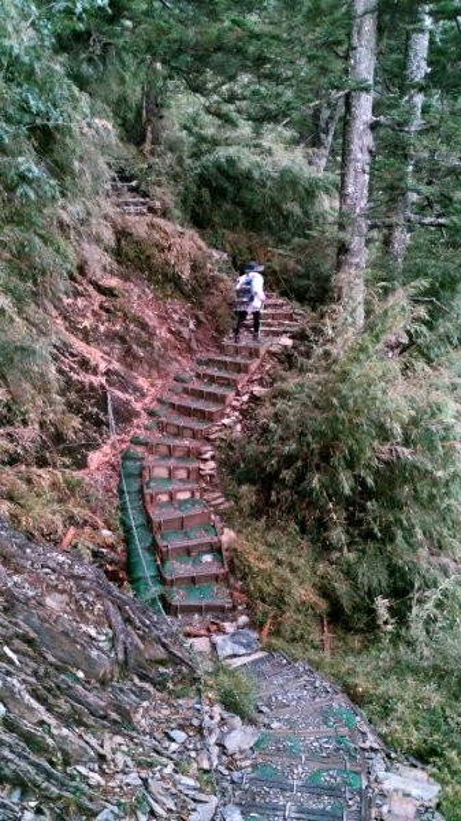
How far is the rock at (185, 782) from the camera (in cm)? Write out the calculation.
Edges: (174, 778), (199, 785)
Physical size: about 14.6 cm
Size in the image = sqrt((199 - 174)^2 + (785 - 778)^2) = 26 px
Focal length: about 640 px
Distance from the camera = focal length * physical size / size in the image = 640 * 14.6 / 26 = 359.4 cm
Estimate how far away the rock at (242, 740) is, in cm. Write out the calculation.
Edges: (223, 746), (258, 733)
Physical size: about 25.6 cm
Size in the image = sqrt((258 - 223)^2 + (746 - 733)^2) = 37 px
Distance from the camera = focal length * physical size / size in the image = 640 * 25.6 / 37 = 442.8 cm
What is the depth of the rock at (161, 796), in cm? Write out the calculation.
Edges: (148, 779), (175, 810)
Physical size: about 21.6 cm
Size in the image = sqrt((175 - 148)^2 + (810 - 779)^2) = 41 px
Distance from the camera = focal length * physical size / size in the image = 640 * 21.6 / 41 = 337.2 cm
